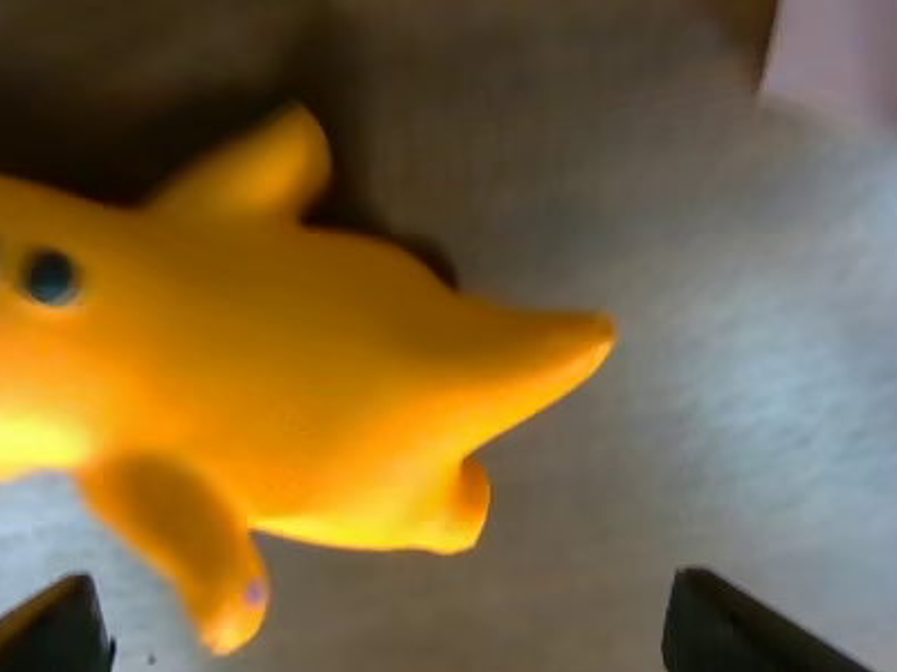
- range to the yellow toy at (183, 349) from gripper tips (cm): 6.2
